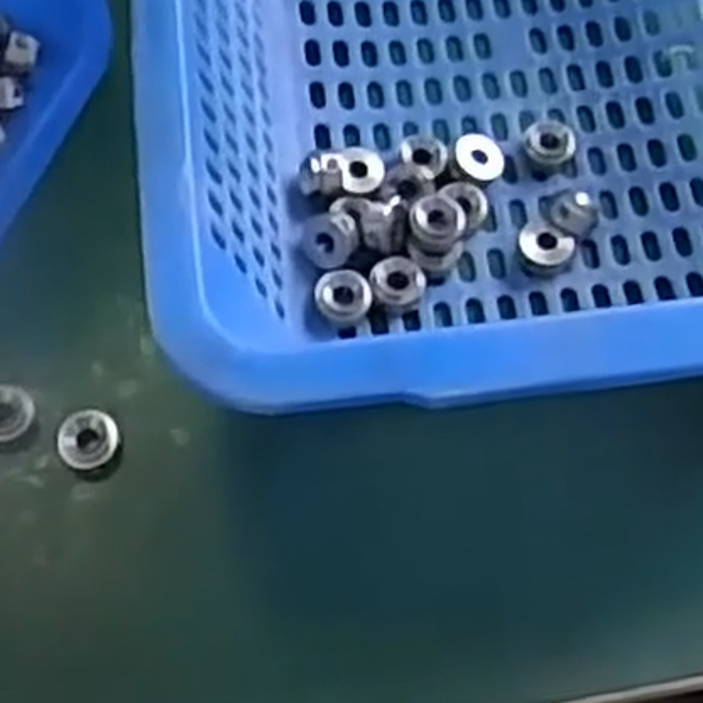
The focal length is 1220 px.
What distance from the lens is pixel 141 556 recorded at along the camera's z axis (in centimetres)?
42.4

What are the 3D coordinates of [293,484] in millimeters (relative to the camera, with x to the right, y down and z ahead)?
(-20, 45, 430)

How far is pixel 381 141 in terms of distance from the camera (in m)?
0.473

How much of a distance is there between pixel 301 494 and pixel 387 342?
0.120 m

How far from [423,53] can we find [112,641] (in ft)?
0.829

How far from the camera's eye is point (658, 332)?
1.052ft

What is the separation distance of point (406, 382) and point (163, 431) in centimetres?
13.6

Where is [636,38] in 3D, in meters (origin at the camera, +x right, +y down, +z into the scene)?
(0.117, -0.129, 0.490)

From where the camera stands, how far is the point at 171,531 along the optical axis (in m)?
0.427

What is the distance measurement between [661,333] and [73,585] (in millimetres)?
215

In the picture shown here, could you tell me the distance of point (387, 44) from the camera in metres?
0.490

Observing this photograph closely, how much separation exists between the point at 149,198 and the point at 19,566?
14.7cm

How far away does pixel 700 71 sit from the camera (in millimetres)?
477

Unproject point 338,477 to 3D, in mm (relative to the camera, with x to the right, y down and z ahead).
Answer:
(-4, 42, 430)

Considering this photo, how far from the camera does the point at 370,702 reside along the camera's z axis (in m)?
0.415

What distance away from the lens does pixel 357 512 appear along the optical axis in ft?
1.401

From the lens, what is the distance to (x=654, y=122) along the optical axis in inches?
18.67
